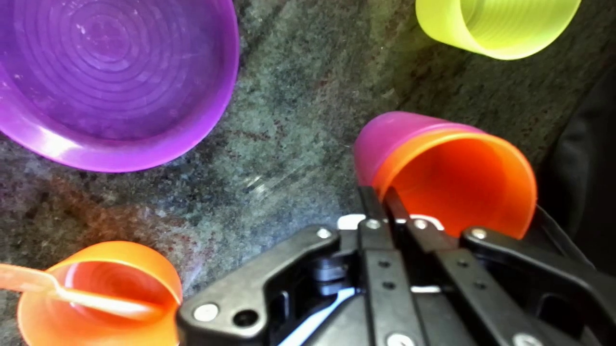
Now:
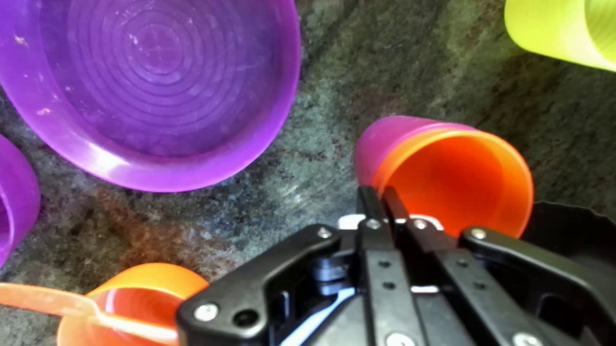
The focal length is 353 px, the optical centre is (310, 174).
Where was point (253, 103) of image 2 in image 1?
[199, 88]
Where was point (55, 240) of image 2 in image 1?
[10, 225]
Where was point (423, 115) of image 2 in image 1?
[353, 97]
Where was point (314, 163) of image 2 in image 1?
[258, 142]
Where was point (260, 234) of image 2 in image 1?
[212, 210]
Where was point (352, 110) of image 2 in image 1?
[291, 94]
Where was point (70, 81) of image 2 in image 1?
[19, 69]
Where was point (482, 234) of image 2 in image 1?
on the gripper
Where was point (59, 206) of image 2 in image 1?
[13, 190]
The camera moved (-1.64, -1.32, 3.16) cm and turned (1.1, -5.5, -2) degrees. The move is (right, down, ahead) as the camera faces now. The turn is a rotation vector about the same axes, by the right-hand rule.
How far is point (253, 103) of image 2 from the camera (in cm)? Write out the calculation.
Same point in image 1: (199, 88)
Lens distortion: small
With the camera's turn undone = (199, 88) rotated by (-1.1, 5.5, 2) degrees = (238, 94)
Shift in x = 238 − 253 = -15 px
Pixels from centre = 238 − 310 = -72 px
Depth = (focal length × move right − pixels from centre × move ahead) / shift = (353 × (-1.64) − (-72) × 3.16) / (-15) = (-578.92 − (-227.52)) / (-15) = -351.4 / (-15) = 23.4 cm
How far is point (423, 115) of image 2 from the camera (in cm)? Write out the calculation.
Same point in image 1: (353, 97)
Lens distortion: small
With the camera's turn undone = (353, 97) rotated by (-1.1, 5.5, 2) degrees = (390, 105)
Shift in x = 390 − 423 = -33 px
Pixels from centre = 390 − 310 = 80 px
Depth = (focal length × move right − pixels from centre × move ahead) / shift = (353 × (-1.64) − 80 × 3.16) / (-33) = (-578.92 − 252.8) / (-33) = -831.72 / (-33) = 25.2 cm
